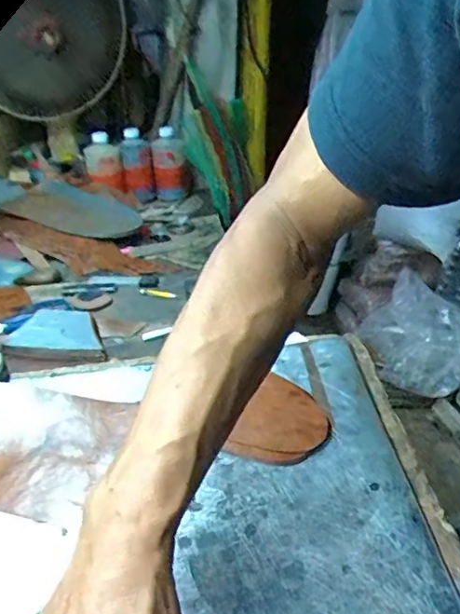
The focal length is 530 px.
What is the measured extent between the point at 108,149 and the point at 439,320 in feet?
3.84

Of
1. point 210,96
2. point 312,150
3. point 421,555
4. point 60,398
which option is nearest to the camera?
point 312,150

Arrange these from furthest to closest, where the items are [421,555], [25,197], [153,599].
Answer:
[25,197], [421,555], [153,599]

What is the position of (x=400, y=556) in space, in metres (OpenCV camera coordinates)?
(0.124, 0.182, 0.385)

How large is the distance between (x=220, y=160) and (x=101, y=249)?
457 millimetres

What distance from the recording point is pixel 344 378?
21.43 inches

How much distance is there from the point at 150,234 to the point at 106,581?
0.84 metres

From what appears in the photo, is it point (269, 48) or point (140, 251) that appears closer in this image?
point (140, 251)

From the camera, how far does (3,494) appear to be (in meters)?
0.46

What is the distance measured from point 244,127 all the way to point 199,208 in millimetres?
298

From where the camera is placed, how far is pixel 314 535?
406 mm

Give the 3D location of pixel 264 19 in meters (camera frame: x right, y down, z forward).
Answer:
(0.079, -0.657, 1.253)

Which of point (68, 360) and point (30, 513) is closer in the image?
point (30, 513)

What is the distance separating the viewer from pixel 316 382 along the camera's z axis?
21.84 inches

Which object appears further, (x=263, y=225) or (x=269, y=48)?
(x=269, y=48)

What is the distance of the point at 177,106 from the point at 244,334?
3.299 ft

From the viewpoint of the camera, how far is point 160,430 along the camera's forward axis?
30.1 centimetres

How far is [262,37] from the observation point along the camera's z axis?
4.154 feet

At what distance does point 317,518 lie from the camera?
418 millimetres

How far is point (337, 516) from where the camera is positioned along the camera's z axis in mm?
418

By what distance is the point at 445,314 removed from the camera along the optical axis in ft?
5.68

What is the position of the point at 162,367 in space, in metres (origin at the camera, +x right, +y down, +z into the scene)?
(-0.042, 0.038, 0.331)

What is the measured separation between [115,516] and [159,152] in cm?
99.4
